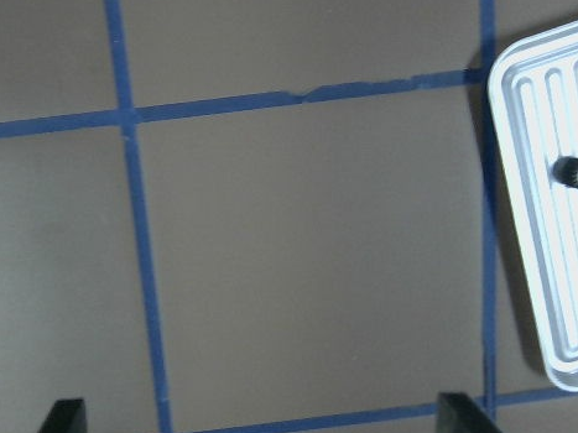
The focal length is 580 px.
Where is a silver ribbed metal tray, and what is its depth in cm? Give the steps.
Location: (550, 81)
Endpoints: (548, 31), (548, 376)
Size in pixels = 376 - 31 = 345 px
Real size ~ 24.3 cm
Distance from the camera = focal length * real size / size in pixels = 580 * 24.3 / 345 = 40.9 cm
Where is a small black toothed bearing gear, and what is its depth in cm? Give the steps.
Location: (574, 171)
Endpoints: (574, 187), (577, 157)
Size in pixels = sqrt((577 - 574)**2 + (187 - 157)**2) = 30 px
Real size ~ 2.1 cm
Distance from the camera = focal length * real size / size in pixels = 580 * 2.1 / 30 = 40.6 cm
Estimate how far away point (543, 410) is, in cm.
43.7
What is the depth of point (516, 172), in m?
0.396
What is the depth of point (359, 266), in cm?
40.8
